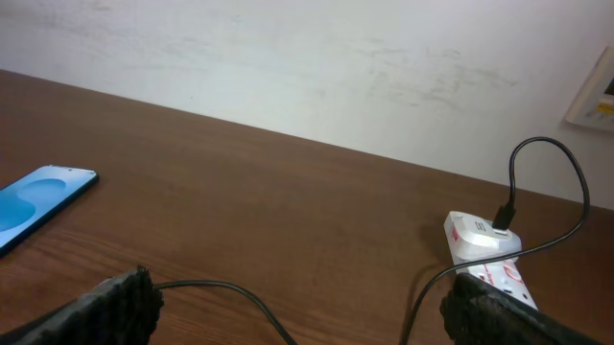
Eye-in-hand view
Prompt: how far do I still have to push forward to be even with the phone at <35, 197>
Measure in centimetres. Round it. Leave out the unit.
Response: 23

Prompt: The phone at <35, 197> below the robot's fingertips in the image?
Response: no

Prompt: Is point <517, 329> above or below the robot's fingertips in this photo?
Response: below

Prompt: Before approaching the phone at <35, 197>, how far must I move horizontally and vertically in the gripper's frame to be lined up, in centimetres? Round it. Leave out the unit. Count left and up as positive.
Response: (+31, -10)

